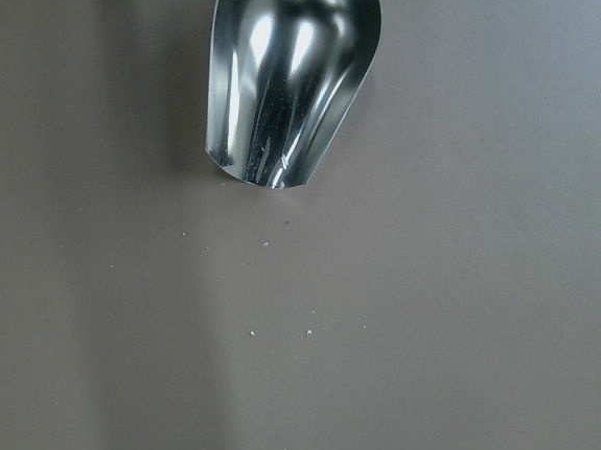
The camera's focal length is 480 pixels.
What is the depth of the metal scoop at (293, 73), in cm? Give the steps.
Physical size ≈ 9.1 cm
Opposite edges: (210, 70), (363, 77)
Size in pixels = √((363 − 210)² + (77 − 70)²) = 153 px
Depth = focal length × physical size ÷ size in pixels = 480 × 9.1 ÷ 153 = 28.5 cm
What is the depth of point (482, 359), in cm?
33.6
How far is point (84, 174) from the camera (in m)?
0.328
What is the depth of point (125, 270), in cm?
33.3
